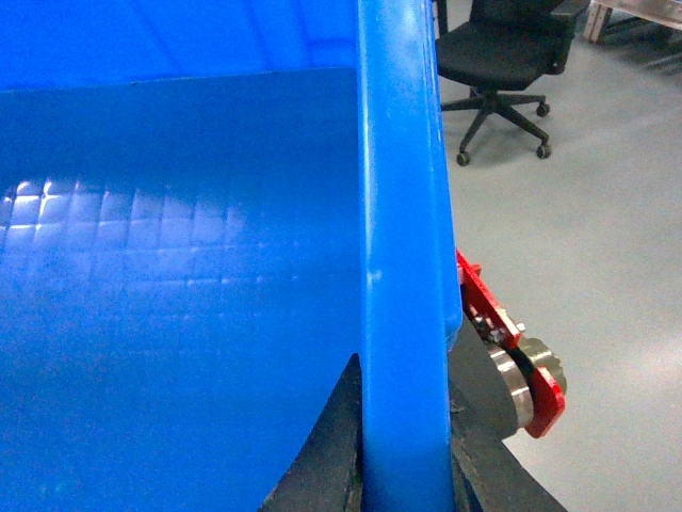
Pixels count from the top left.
From where this photo was taken, how far away is the spot at pixel 166,223, in centimetres? Round it.
~27 centimeters
How much more distant from the viewpoint is the spot at pixel 115,413 than the spot at pixel 490,484, in centimetres? Round it.
~17 centimeters
For this image, determine the depth of the spot at pixel 401,73. Use centimetres. Round it.
~9 centimeters
From the camera, how far is the spot at pixel 523,497, in centimetres? Round it.
~6 centimeters
What's the depth of the spot at pixel 454,403 in this frame, in centimetres? Round it.
~8 centimeters
Depth reading at the spot at pixel 405,117, in centimetres? Round it.
~9 centimeters
